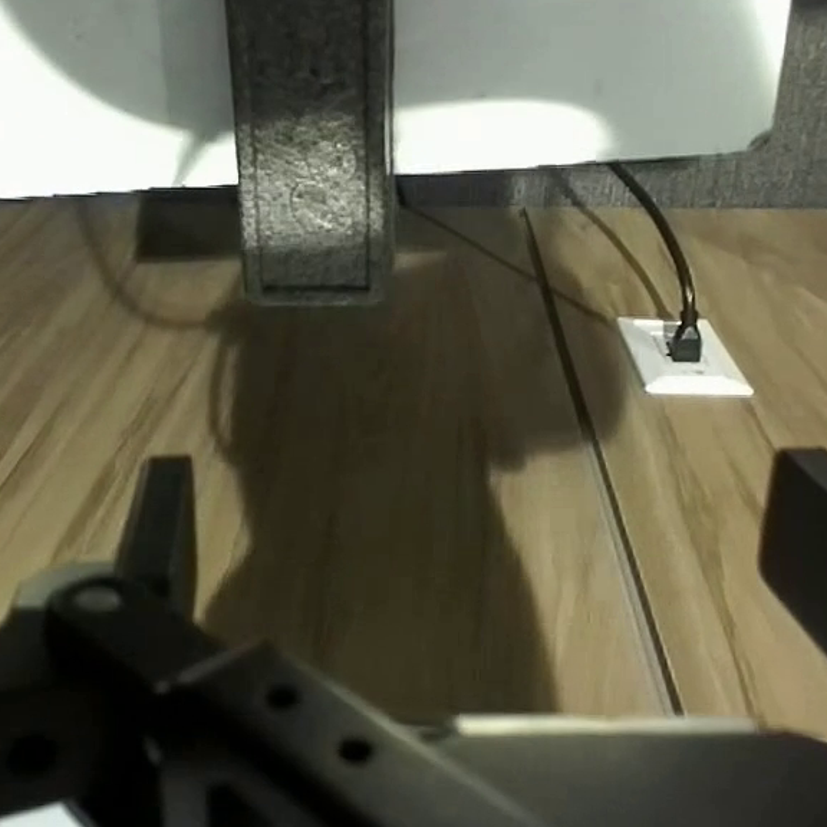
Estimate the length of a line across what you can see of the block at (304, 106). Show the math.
Real span ≈ 5.0 cm
Edges: (232, 106), (391, 106)
Span in pixels = 391 - 232 = 159 px
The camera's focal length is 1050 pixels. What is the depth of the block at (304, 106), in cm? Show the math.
Distance = focal length · real span / span in pixels = 1050 · 5.0 / 159 = 33.0 cm
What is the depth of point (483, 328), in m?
0.95
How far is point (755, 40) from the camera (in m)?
0.34
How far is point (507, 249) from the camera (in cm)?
114.2
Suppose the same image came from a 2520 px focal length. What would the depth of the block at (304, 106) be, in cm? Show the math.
Distance = focal length · real span / span in pixels = 2520 · 5.0 / 159 = 79.2 cm
